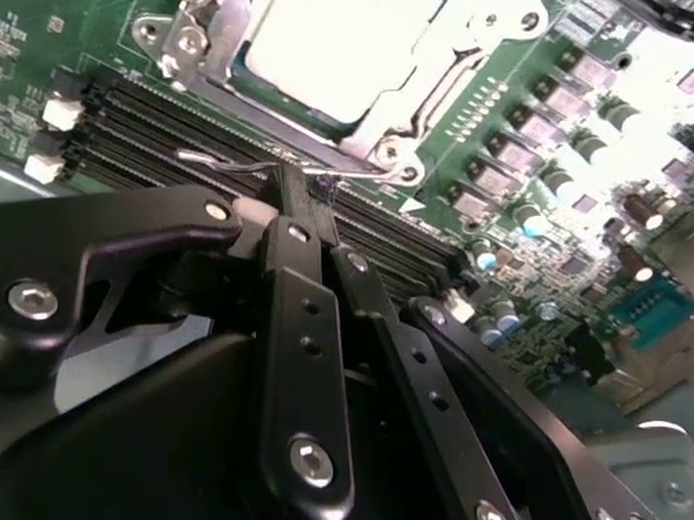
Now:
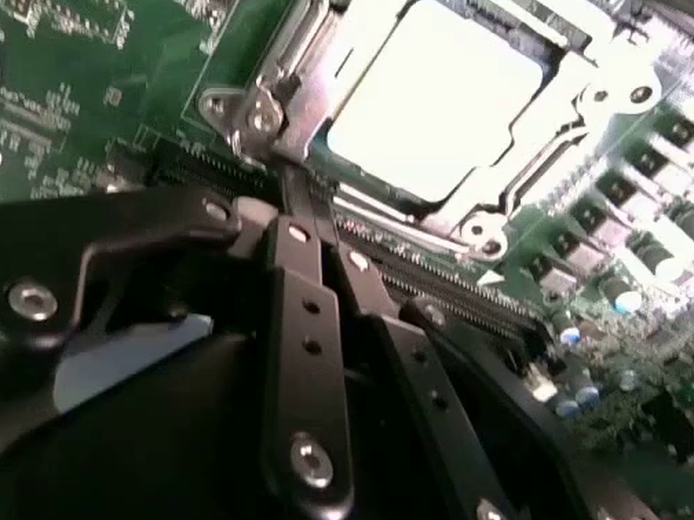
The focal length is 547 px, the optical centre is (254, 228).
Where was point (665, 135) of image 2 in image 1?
[557, 62]
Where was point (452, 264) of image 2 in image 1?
[374, 191]
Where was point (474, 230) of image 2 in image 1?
[388, 153]
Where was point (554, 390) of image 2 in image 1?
[471, 310]
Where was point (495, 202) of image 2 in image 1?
[407, 127]
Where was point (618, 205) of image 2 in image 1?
[519, 129]
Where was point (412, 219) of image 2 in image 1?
[331, 143]
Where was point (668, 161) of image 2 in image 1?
[560, 86]
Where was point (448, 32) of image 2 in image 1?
out of view
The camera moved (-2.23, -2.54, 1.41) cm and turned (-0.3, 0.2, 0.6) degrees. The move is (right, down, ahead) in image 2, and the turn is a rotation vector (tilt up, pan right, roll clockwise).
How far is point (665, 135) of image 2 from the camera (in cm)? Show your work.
In image 1: (557, 62)
Lens distortion: small
With the camera's turn undone = (557, 62) rotated by (0.3, -0.2, -0.6) degrees = (553, 56)
Parallax in x = 553 - 665 = -112 px
Pixels from centre = 553 - 254 = 299 px
Depth = (focal length * move right - pixels from centre * move ahead) / parallax = (547 * (-2.23) - 299 * 1.41) / (-112) = (-1219.81 - 421.59) / (-112) = -1641.4 / (-112) = 14.7 cm
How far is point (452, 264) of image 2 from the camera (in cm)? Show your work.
In image 1: (374, 191)
Lens distortion: small
With the camera's turn undone = (374, 191) rotated by (0.3, -0.2, -0.6) degrees = (372, 187)
Parallax in x = 372 - 452 = -80 px
Pixels from centre = 372 - 254 = 118 px
Depth = (focal length * move right - pixels from centre * move ahead) / parallax = (547 * (-2.23) - 118 * 1.41) / (-80) = (-1219.81 - 166.38) / (-80) = -1386.19 / (-80) = 17.3 cm
